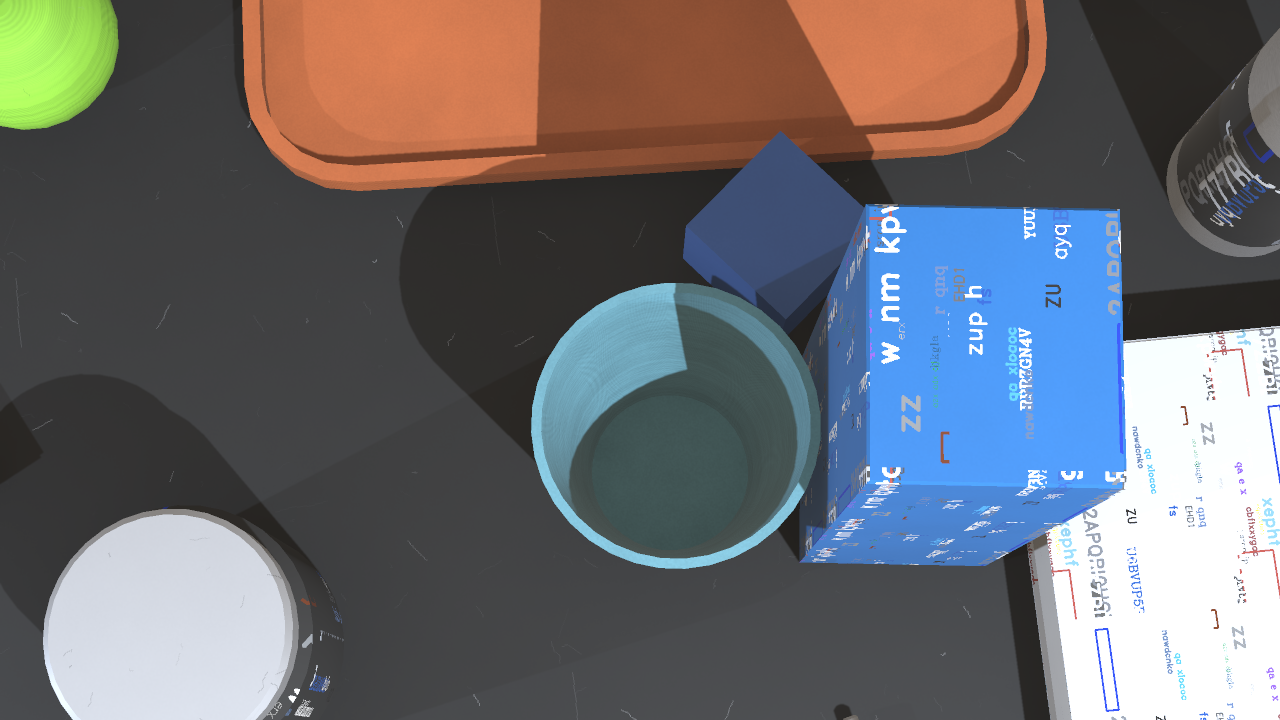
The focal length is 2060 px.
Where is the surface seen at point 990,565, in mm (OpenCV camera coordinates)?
(122, 72, 718)

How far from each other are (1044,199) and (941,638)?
6.39 inches

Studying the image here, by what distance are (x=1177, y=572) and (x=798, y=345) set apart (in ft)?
0.497

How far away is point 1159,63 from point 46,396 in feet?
1.371

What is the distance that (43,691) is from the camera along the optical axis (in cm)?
70.9

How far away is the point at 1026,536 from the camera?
0.621 metres

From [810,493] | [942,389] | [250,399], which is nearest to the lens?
[942,389]

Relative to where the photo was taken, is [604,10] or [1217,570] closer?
[1217,570]

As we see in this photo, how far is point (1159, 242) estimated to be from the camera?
2.427 ft

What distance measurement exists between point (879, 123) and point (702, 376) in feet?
0.399

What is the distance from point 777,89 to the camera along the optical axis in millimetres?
747

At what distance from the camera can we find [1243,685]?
2.216ft

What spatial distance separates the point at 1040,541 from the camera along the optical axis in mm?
705

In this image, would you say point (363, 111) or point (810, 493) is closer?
point (810, 493)

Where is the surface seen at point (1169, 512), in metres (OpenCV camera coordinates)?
(0.176, 0.051, 0.686)

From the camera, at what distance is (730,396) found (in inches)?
27.53

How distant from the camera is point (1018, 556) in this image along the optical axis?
0.718 metres
